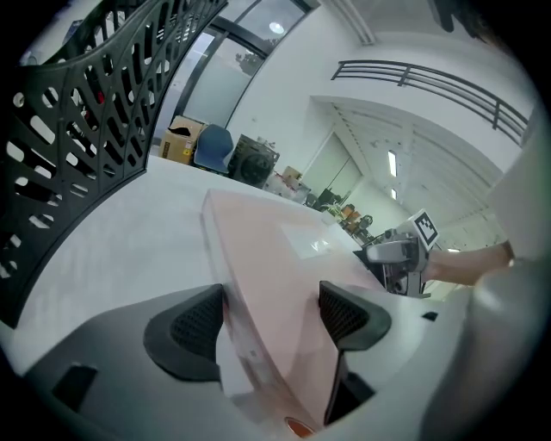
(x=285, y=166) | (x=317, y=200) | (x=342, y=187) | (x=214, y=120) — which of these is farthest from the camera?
(x=342, y=187)

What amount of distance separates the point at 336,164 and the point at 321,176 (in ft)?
2.410

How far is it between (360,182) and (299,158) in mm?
4162

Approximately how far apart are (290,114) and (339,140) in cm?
205.5

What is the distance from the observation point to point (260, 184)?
2226 millimetres

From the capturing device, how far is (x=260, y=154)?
1847mm

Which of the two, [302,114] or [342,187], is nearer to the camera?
[302,114]

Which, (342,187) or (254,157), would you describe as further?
(342,187)

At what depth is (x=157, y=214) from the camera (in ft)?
0.424

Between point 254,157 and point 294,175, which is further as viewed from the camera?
point 294,175

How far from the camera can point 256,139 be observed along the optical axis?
2478 millimetres

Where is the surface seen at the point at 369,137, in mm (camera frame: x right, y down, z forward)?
(2619, -2254, 2619)

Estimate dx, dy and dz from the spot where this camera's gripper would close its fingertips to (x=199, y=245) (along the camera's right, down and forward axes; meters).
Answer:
(-0.089, -0.027, 0.025)

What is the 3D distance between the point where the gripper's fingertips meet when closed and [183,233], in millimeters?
119

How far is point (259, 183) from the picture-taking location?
2200mm

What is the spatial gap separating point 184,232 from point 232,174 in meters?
2.037

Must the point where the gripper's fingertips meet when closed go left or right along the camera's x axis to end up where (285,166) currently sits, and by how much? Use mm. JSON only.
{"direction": "right", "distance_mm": 355}

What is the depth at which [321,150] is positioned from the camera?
339.4cm

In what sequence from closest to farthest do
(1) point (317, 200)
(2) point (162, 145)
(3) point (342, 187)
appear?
(2) point (162, 145), (1) point (317, 200), (3) point (342, 187)

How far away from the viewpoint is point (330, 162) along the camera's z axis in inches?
154.27

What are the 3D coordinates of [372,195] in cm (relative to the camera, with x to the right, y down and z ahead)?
(457.2, -117.1, 498.5)

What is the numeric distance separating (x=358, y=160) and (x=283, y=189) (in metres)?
3.968

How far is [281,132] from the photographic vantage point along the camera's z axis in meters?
2.559

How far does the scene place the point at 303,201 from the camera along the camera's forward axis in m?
3.682

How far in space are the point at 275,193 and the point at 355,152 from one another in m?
3.746

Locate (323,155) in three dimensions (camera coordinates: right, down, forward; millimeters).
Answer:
(1585, -2035, 3582)
